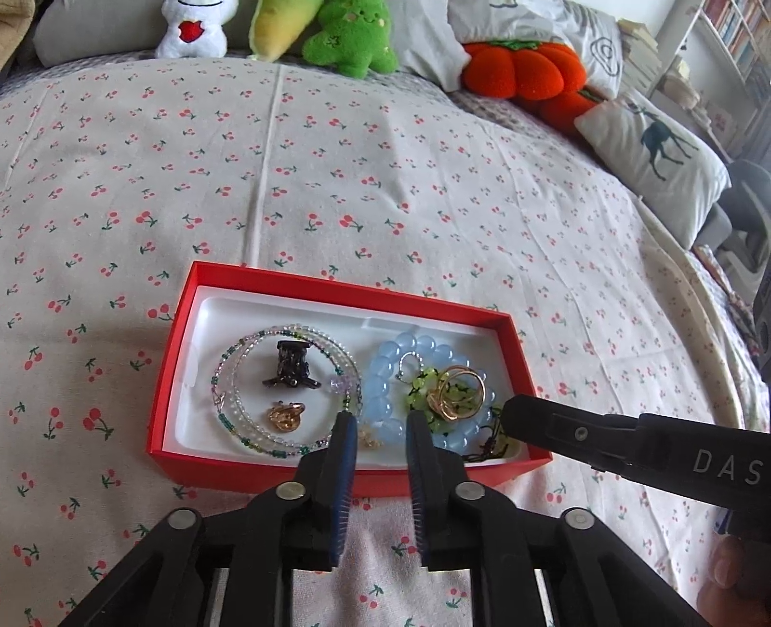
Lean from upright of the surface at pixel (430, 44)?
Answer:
8 degrees
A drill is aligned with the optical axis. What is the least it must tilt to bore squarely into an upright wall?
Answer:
50 degrees
